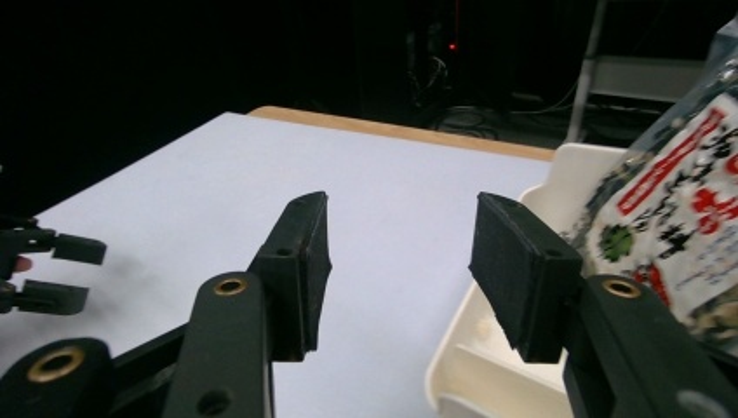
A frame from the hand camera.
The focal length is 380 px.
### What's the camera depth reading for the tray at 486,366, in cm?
20.2cm

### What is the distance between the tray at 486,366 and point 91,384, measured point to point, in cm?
19.1cm

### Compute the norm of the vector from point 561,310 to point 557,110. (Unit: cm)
194.3cm

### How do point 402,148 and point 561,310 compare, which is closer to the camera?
point 561,310

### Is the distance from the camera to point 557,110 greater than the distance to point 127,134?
yes

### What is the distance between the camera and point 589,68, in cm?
136.5cm

